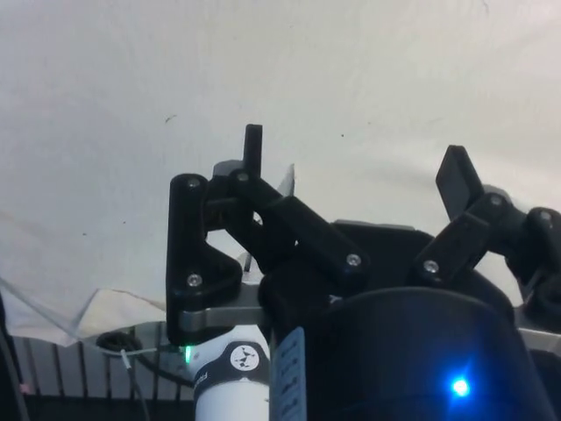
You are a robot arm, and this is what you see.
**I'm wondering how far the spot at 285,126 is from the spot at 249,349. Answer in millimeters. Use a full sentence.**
As the crow flies, the spot at 249,349 to the spot at 285,126 is 299 mm.

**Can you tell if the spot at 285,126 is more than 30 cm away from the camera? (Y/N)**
Y

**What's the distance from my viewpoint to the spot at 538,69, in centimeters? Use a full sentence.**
The estimated depth of the spot at 538,69 from the camera is 57.8 cm.

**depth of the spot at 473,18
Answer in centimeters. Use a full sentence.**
The spot at 473,18 appears at a camera distance of 53.9 cm.

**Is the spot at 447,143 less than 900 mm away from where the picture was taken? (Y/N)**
Y

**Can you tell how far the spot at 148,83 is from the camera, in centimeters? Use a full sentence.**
The spot at 148,83 is at a depth of 57.0 cm.

